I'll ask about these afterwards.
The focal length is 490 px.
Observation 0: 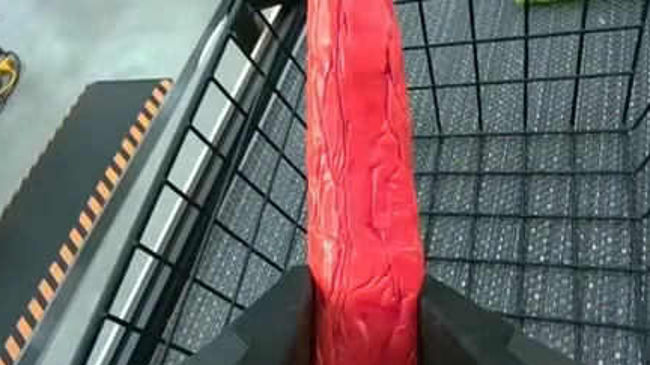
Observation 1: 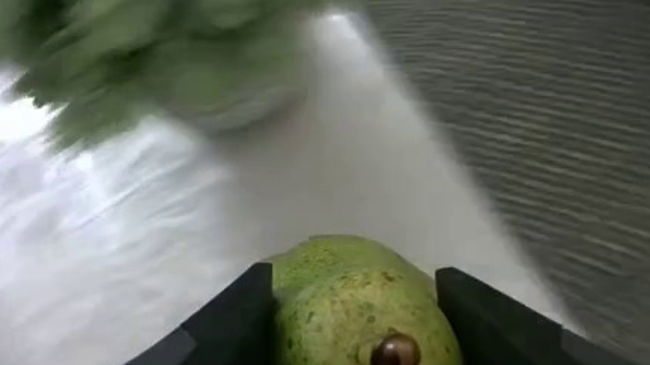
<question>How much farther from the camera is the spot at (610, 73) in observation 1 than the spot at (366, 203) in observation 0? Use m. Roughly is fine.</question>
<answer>0.13 metres</answer>
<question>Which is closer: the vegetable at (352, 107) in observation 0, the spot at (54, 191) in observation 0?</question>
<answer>the vegetable at (352, 107) in observation 0</answer>
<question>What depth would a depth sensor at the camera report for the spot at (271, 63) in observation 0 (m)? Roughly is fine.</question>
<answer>0.38 metres</answer>
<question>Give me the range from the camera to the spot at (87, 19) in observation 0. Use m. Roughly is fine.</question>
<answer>2.56 metres</answer>
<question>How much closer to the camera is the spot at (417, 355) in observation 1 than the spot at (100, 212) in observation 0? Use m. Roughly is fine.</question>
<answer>1.71 metres</answer>
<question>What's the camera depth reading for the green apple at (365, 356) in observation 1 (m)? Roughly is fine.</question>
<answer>0.09 metres</answer>
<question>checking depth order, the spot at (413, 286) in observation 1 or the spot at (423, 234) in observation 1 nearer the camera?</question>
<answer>the spot at (413, 286) in observation 1</answer>
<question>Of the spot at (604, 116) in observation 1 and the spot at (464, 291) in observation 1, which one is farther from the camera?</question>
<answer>the spot at (604, 116) in observation 1</answer>
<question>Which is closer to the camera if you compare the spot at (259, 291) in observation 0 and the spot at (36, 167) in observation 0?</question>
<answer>the spot at (259, 291) in observation 0</answer>
